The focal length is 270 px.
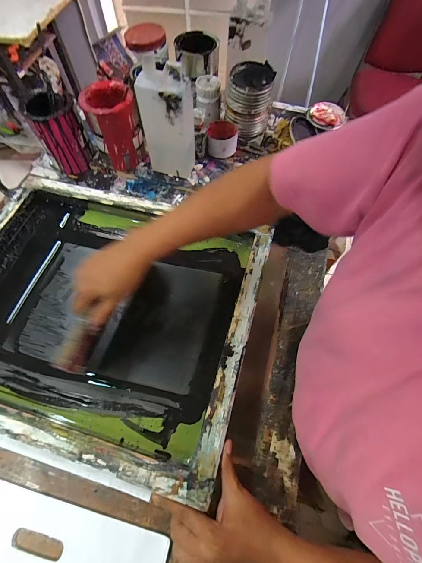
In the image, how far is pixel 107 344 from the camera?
45.0 centimetres

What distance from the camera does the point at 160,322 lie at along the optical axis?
47.8 cm

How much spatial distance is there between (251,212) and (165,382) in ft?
0.98

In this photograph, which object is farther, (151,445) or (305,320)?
(305,320)

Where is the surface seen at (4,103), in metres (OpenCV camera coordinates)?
(-1.250, -1.075, 1.614)

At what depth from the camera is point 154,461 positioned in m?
0.36

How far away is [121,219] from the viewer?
1.935ft

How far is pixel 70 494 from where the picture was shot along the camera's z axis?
392mm

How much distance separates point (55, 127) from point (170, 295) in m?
0.43

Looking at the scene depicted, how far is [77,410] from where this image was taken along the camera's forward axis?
41.9cm

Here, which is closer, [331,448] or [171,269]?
[331,448]

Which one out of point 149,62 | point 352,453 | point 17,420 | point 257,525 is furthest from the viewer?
point 149,62

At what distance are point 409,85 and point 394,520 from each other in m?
2.00

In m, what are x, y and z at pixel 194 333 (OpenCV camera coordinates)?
(-0.029, 0.093, 0.471)

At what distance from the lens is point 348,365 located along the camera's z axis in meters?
0.27

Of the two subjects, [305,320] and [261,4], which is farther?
[261,4]

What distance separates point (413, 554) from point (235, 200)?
0.36 m

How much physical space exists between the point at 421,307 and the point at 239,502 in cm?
32.5

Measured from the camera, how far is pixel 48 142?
0.59 metres

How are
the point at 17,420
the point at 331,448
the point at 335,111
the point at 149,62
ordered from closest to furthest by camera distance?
the point at 331,448 < the point at 17,420 < the point at 149,62 < the point at 335,111

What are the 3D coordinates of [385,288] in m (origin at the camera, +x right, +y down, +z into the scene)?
(0.147, 0.006, 0.225)

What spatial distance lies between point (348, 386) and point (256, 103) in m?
0.63

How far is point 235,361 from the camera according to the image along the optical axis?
1.350ft
